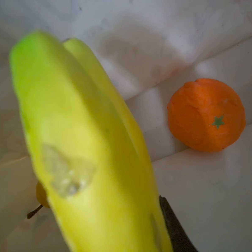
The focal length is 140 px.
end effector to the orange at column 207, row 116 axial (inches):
2.1
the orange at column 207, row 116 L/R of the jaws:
right
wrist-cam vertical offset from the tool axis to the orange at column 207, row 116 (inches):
1.4 up
